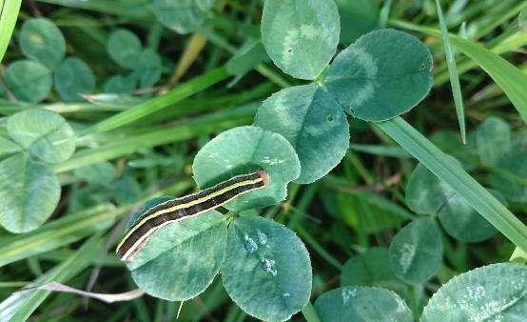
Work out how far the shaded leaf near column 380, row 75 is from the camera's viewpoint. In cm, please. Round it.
I'd estimate 22 cm.
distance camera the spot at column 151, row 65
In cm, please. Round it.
Maybe 28 cm.
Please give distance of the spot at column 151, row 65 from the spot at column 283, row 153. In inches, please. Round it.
~3 in
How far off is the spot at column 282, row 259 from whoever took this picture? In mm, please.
The camera is 217 mm from the spot at column 282, row 259.
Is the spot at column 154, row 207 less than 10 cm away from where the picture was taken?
no
